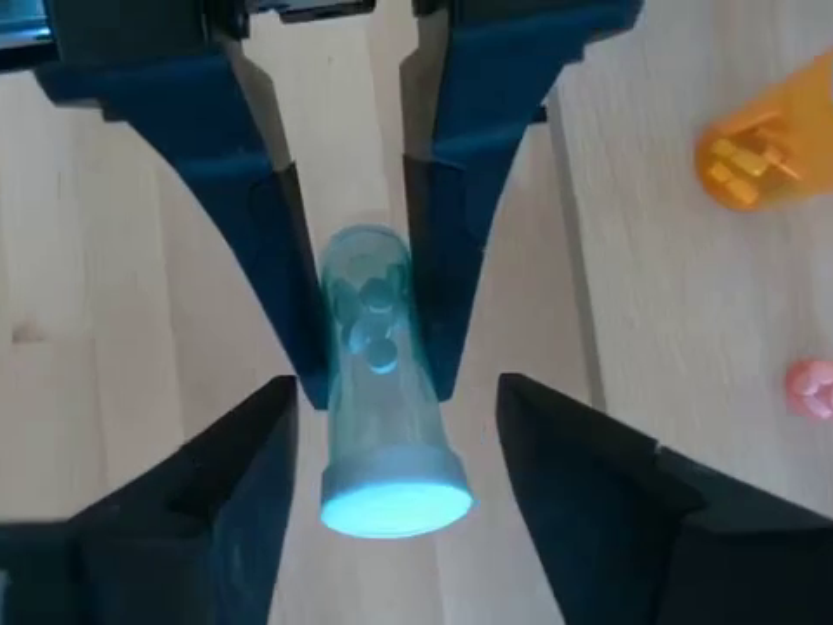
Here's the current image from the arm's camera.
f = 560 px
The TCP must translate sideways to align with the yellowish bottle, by 13.3cm right.
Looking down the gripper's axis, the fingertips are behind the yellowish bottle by 8.1cm.
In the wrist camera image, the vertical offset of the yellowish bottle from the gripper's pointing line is 4.4cm up.
